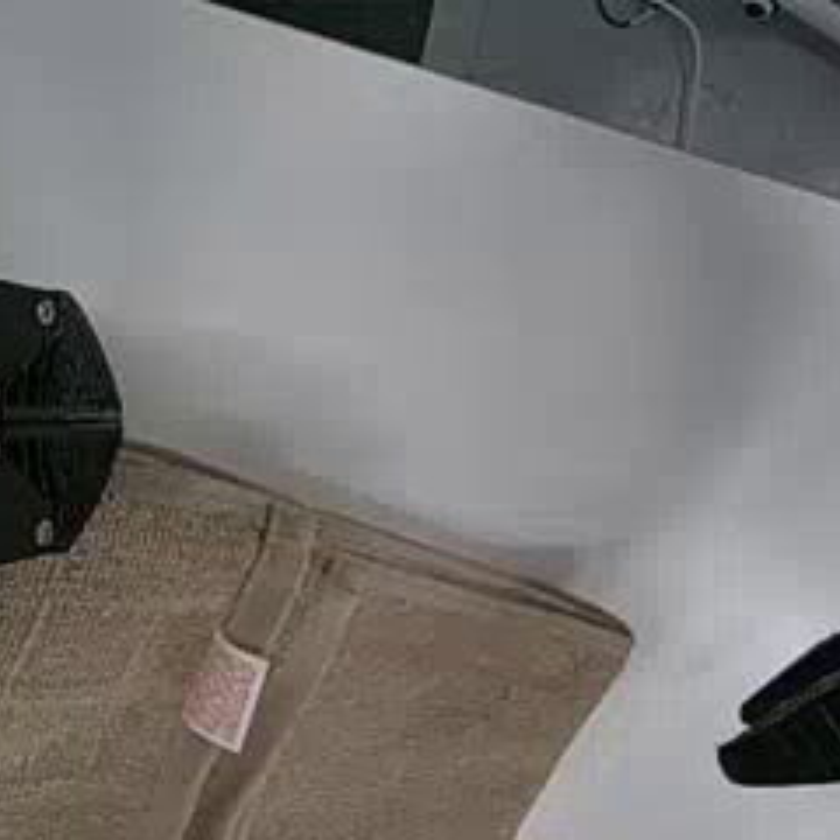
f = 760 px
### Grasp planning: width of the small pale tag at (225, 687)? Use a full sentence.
The width of the small pale tag at (225, 687) is 2.2 cm.

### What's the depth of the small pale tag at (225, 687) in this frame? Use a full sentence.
The distance from the camera to the small pale tag at (225, 687) is 26.0 cm.

